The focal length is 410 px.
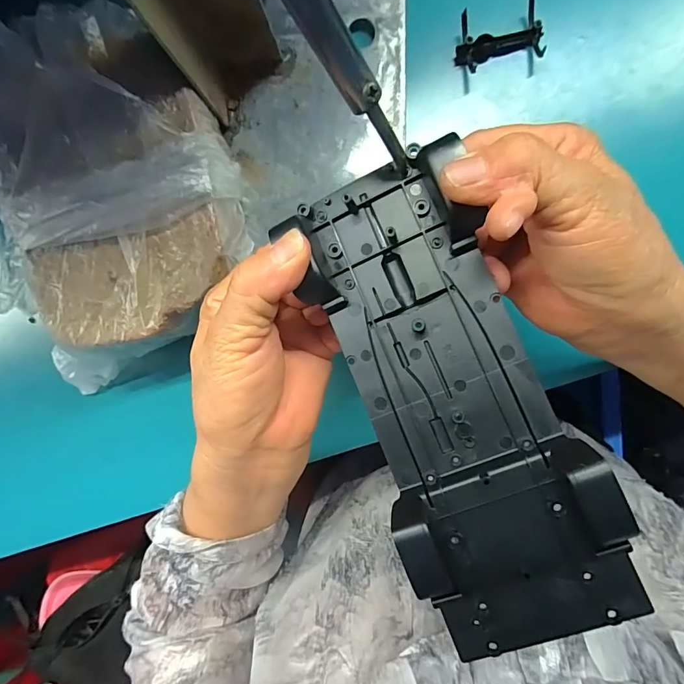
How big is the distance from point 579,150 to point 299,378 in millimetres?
151

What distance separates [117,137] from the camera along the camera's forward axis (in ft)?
0.734

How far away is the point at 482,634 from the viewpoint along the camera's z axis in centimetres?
15.3

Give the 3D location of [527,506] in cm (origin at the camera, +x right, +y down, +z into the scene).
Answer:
(7.2, 6.4, 15.5)

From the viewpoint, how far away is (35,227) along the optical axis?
8.87 inches

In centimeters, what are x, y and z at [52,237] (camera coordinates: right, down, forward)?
(-15.8, -5.6, 22.6)

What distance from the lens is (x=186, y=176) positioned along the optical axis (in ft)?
0.721

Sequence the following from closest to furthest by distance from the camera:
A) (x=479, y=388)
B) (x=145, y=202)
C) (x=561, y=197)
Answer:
1. (x=561, y=197)
2. (x=479, y=388)
3. (x=145, y=202)

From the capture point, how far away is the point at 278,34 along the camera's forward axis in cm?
27.4

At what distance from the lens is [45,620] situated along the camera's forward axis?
0.584 meters

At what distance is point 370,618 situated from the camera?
21.3cm

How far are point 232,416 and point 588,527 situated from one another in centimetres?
14.2

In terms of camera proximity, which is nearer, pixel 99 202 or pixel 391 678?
pixel 391 678

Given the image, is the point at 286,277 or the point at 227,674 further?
the point at 227,674

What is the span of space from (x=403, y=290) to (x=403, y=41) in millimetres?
194

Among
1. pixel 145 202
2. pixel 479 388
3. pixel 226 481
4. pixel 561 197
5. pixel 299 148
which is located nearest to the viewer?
pixel 561 197

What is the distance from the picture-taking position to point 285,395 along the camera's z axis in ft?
0.628

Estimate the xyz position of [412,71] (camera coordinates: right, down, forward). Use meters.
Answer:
(0.046, -0.174, 0.270)

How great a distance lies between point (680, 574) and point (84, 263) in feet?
1.135

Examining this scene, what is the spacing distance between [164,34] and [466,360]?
0.207 meters

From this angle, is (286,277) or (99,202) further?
(99,202)

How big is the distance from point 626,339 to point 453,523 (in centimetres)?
11.2

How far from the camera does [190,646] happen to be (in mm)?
245
